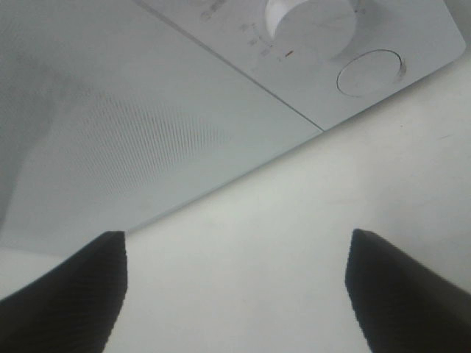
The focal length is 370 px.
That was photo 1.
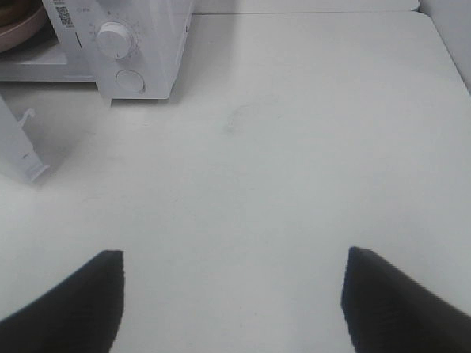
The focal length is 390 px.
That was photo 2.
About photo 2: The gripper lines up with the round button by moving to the left.
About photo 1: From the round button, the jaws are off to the left as seen in the photo.
